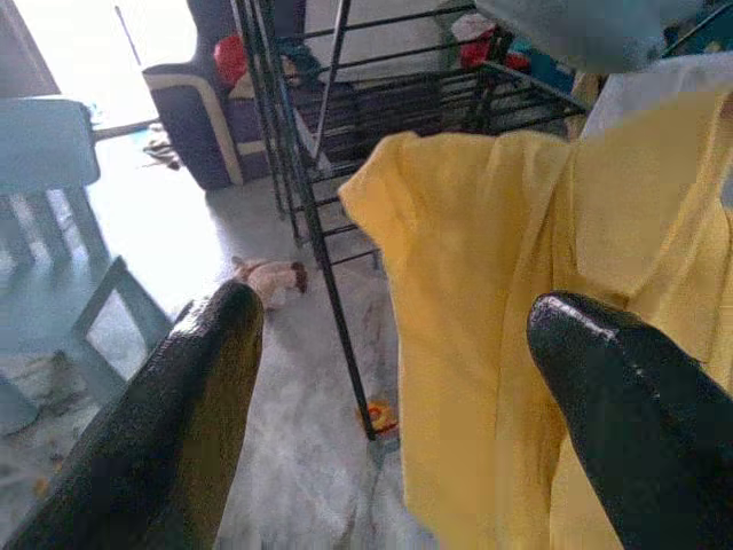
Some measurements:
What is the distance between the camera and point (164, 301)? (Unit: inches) 53.2 in
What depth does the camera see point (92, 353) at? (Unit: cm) 93.4 cm
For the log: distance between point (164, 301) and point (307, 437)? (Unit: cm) 66.0 cm
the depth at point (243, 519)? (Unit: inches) 32.9 in
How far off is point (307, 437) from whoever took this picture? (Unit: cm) 95.9 cm
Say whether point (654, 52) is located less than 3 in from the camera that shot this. nope
